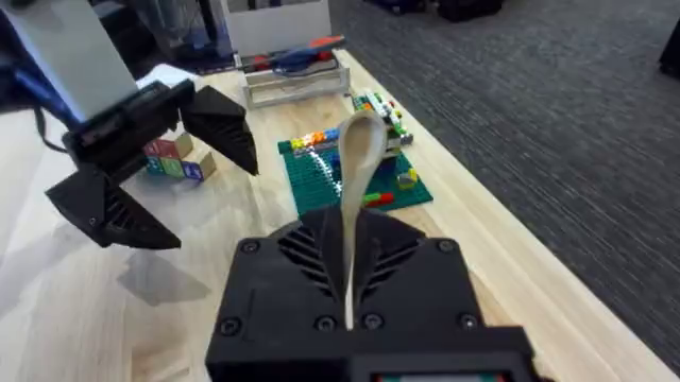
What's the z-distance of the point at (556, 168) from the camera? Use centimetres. 183.4 centimetres.
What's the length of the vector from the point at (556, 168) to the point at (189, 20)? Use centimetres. 284.5 centimetres.
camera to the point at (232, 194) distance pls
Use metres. 0.489 metres.
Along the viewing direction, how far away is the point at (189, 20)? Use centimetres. 309.2 centimetres.
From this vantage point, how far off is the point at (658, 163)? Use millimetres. 1818 millimetres.
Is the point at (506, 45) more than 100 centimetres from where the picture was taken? Yes.
